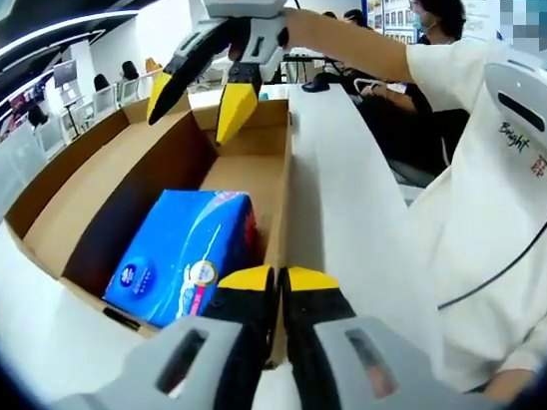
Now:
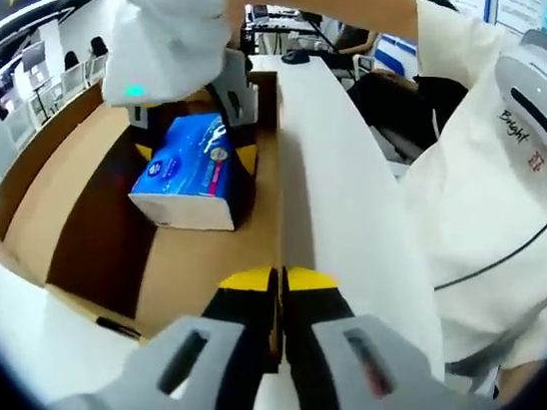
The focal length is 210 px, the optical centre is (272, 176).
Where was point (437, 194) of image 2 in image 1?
[447, 213]
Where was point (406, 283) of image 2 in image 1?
[408, 304]
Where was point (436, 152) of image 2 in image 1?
[448, 171]
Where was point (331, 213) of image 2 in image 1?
[336, 234]
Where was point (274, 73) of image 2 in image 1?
[286, 100]
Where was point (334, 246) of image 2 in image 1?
[336, 265]
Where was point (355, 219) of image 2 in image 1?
[360, 240]
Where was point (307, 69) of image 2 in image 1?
[327, 96]
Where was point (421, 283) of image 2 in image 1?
[425, 304]
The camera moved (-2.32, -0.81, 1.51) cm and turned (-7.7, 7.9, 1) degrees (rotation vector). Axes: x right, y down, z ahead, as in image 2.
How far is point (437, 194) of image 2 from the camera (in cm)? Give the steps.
In image 1: (447, 213)
Lens distortion: too large to triangulate
Estimated depth ≈ 20.7 cm
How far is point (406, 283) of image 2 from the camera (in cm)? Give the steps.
In image 1: (408, 304)
Lens distortion: too large to triangulate
Estimated depth ≈ 15.6 cm
